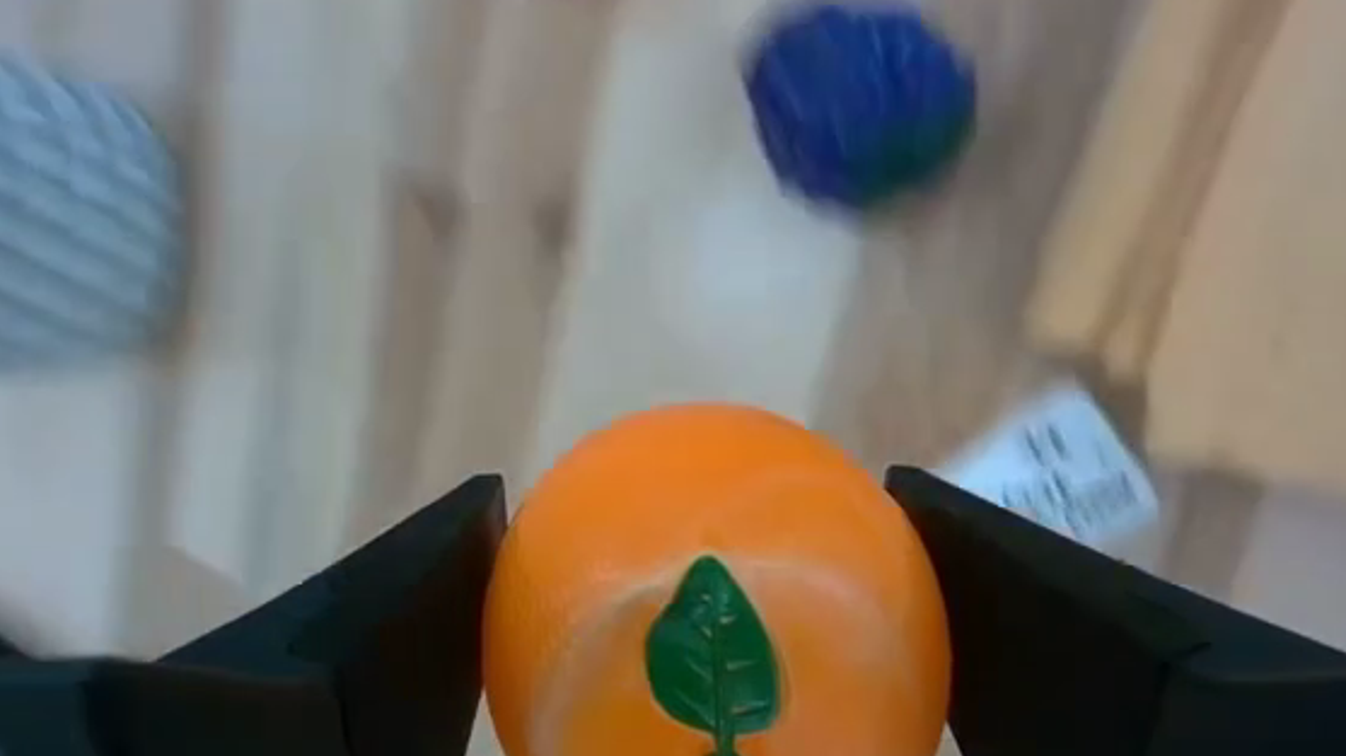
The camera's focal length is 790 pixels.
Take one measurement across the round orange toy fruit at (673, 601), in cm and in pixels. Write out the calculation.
Physical size ≈ 4.7 cm
Edge pixels: (489, 601), (941, 601)
Apparent size = 941 - 489 = 452 px
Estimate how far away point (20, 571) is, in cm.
42.0
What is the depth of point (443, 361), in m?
0.278
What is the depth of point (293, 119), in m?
0.297
